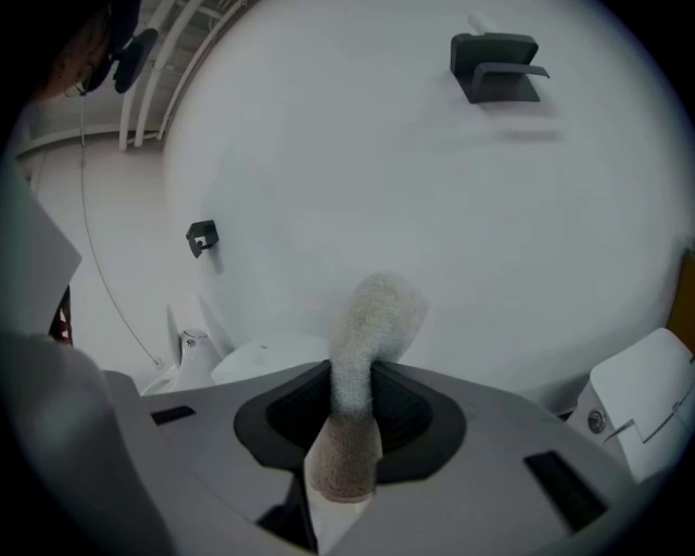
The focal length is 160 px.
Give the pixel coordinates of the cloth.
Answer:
[369,315]

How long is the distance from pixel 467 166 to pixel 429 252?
197mm

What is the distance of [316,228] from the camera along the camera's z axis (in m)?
0.423

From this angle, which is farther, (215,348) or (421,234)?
(215,348)

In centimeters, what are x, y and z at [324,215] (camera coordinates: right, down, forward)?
(-6.4, -16.2, 40.2)

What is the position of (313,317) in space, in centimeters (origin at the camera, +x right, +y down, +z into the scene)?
(-12.0, 13.3, 53.1)

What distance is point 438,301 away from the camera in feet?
1.149

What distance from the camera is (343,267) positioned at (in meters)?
0.425

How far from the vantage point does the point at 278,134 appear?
37.5cm

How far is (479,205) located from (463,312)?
0.236 metres

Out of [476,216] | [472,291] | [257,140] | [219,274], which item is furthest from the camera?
[219,274]

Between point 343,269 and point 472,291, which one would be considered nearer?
point 472,291

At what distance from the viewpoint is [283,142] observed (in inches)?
14.90

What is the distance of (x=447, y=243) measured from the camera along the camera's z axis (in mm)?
307

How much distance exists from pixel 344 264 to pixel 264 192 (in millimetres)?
361

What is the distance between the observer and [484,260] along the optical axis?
11.15 inches

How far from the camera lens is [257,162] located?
0.435 meters

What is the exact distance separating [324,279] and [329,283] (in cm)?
2.1
